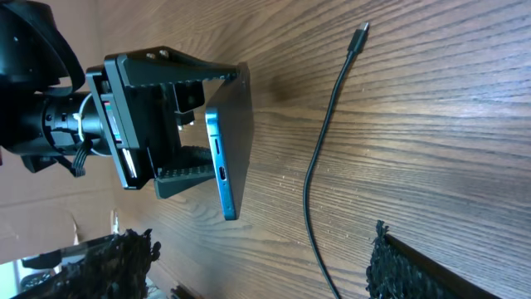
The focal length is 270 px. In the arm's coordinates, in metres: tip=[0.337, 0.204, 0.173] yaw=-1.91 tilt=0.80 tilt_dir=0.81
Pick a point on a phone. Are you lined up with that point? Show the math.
Phone: pixel (229, 106)
Going straight down, the gripper lands at: (413, 170)
Error right in the image: about -0.068 m
Error up in the image: about 0.051 m
Image right, in the arm's axes = (cos(yaw), sin(yaw)) = (cos(-1.91), sin(-1.91)) = (-0.333, -0.943)
Image up, in the arm's axes = (-sin(yaw), cos(yaw)) = (0.943, -0.333)
Move = error right * image right + error up * image up = -0.068 * (-0.333, -0.943) + 0.051 * (0.943, -0.333) = (0.071, 0.047) m
Target = tip + move = (0.337, 0.204) + (0.071, 0.047) = (0.408, 0.251) m
Distance to move = sqrt(0.071^2 + 0.047^2) = 0.085 m
Lined up (within 0.02 m)? 0.085 >= 0.02, so no
